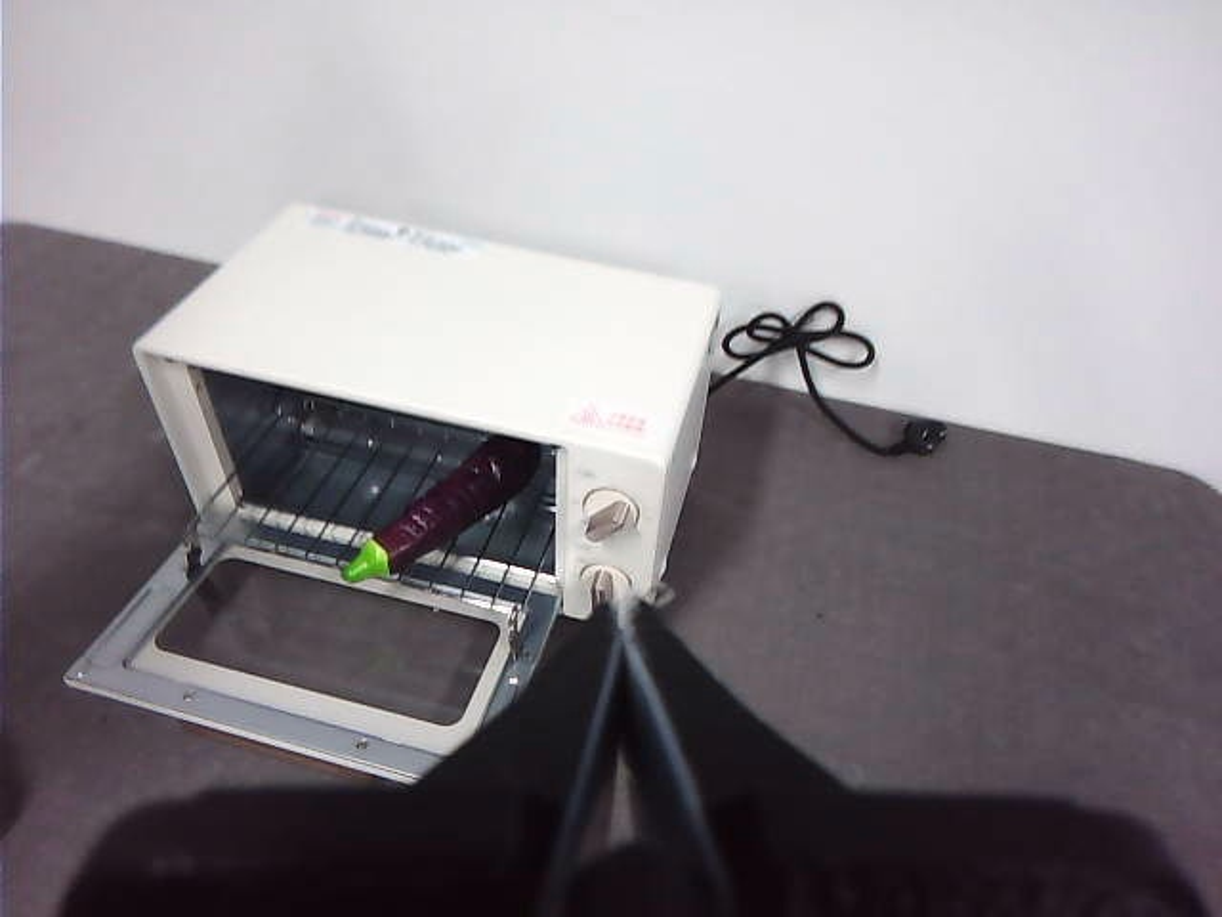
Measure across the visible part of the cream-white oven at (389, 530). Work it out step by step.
Physical size: about 39.5 cm
Opposite edges: (340, 765), (451, 234)
Size in pixels = sqrt((451 - 340)^2 + (765 - 234)^2) = 542 px
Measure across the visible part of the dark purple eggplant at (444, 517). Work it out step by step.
Physical size: about 3.9 cm
Opposite edges: (424, 493), (460, 535)
Size in pixels = sqrt((460 - 424)^2 + (535 - 493)^2) = 55 px
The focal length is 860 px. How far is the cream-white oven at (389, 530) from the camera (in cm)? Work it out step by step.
Depth = focal length * physical size / size in pixels = 860 * 39.5 / 542 = 62.7 cm
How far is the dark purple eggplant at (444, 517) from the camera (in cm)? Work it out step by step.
Depth = focal length * physical size / size in pixels = 860 * 3.9 / 55 = 61.0 cm
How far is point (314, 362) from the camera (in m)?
0.559
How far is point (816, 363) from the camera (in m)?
0.880
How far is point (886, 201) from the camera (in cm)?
75.8
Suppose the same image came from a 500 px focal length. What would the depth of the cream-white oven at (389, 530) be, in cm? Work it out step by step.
Depth = focal length * physical size / size in pixels = 500 * 39.5 / 542 = 36.4 cm
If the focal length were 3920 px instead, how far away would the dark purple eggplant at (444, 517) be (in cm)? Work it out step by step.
Depth = focal length * physical size / size in pixels = 3920 * 3.9 / 55 = 278.0 cm
